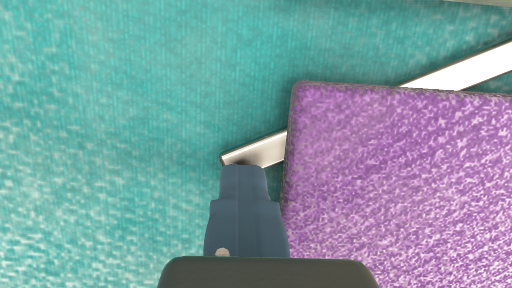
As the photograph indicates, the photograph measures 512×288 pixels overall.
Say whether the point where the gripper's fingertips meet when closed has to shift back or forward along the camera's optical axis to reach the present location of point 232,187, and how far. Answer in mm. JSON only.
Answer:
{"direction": "back", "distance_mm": 29}

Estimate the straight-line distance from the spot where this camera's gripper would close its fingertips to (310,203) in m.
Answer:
0.04

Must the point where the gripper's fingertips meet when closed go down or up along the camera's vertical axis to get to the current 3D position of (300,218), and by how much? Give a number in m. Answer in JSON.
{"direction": "down", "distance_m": 0.022}

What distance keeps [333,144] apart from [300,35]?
58mm

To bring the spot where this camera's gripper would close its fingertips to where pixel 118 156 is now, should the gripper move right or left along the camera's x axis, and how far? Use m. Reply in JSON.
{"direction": "left", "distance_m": 0.070}

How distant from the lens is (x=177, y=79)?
0.552 feet

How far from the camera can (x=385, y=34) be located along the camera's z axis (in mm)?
167

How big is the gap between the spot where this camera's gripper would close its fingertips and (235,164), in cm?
1.0

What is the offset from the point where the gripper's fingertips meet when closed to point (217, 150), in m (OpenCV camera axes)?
(-0.015, -0.015, 0.015)

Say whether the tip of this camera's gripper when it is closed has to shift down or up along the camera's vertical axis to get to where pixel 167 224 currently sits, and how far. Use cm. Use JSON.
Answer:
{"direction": "down", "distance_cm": 3.1}

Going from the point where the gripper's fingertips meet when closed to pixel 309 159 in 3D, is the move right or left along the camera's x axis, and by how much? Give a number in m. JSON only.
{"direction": "right", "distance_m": 0.034}

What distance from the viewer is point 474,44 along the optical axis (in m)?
0.17

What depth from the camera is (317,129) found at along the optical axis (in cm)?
15.9

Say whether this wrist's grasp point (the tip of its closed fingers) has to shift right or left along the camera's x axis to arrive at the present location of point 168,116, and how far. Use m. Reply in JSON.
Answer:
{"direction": "left", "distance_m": 0.040}

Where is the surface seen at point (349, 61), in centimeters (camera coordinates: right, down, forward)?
(4.9, -4.3, 17.0)

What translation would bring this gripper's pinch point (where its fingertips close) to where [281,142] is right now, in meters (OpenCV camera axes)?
(0.021, -0.019, 0.007)

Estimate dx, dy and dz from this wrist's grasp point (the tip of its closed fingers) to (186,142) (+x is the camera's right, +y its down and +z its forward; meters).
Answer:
(-0.032, -0.019, 0.012)

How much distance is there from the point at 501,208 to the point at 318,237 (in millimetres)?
103

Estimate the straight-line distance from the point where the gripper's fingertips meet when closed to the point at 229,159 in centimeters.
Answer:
1.5

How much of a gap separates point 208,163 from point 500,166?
15.7 cm
